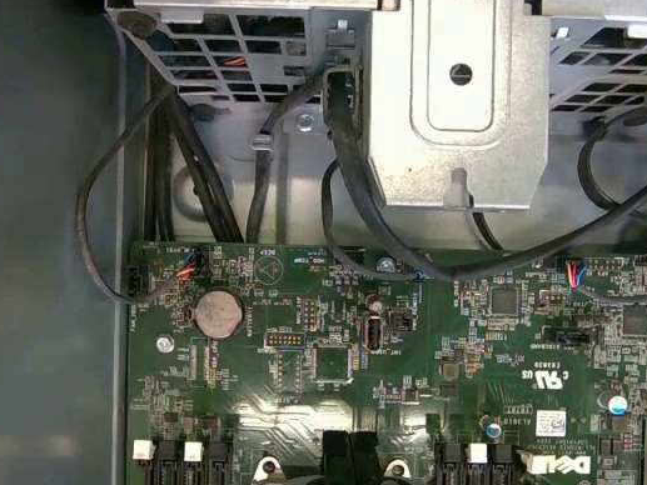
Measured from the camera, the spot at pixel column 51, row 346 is six inches away.
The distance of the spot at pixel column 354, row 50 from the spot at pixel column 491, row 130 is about two inches.
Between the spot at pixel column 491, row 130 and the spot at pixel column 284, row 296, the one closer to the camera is the spot at pixel column 491, row 130.
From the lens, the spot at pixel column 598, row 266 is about eight inches away.
